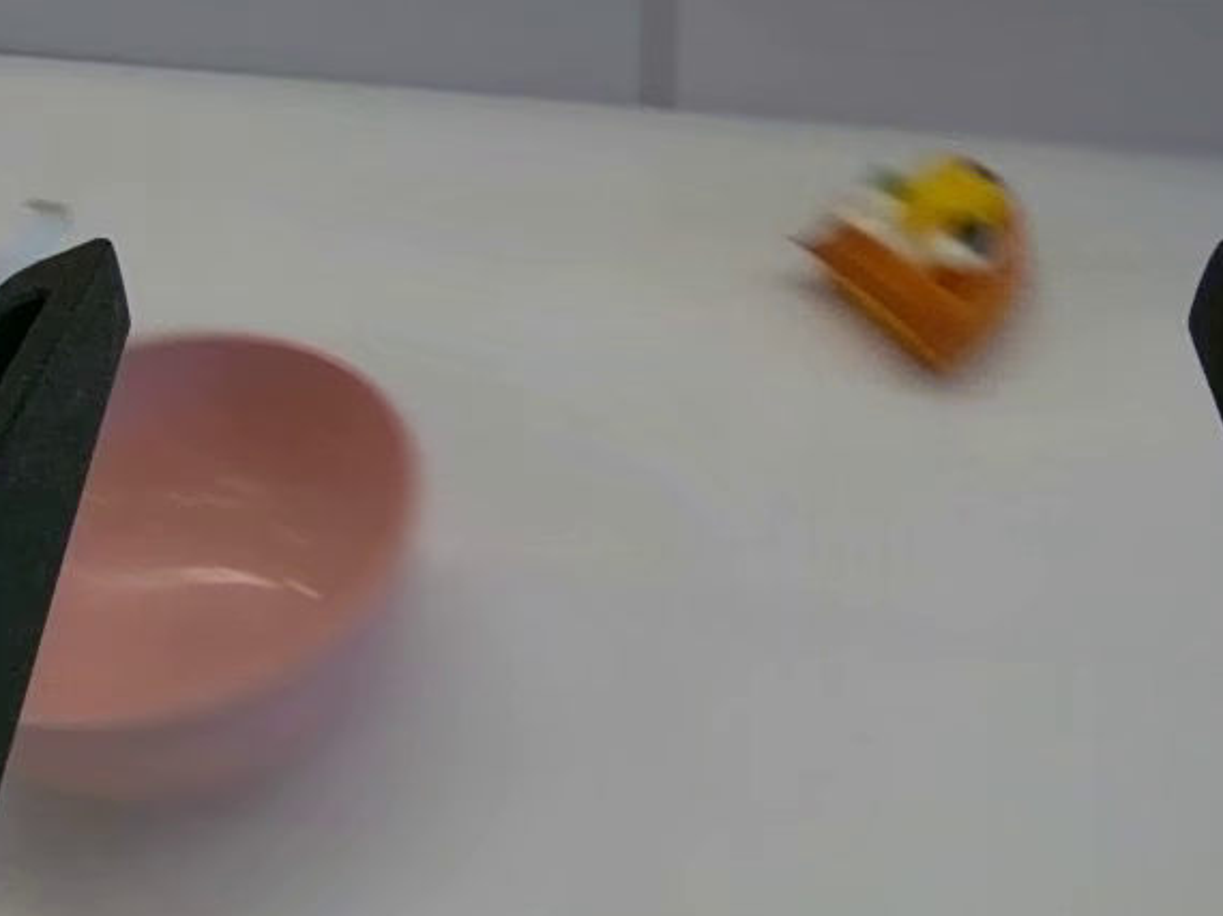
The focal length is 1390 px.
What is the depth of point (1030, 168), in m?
0.622
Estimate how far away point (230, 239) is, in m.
0.606
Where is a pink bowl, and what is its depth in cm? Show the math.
Pixel: (252, 483)
Opposite edges: (164, 797), (292, 347)
Size in the image = √((292 - 164)² + (797 - 347)²) = 468 px
Physical size ≈ 13.0 cm
Distance from the camera = focal length × physical size / size in the image = 1390 × 13.0 / 468 = 38.6 cm
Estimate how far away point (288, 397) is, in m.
0.408
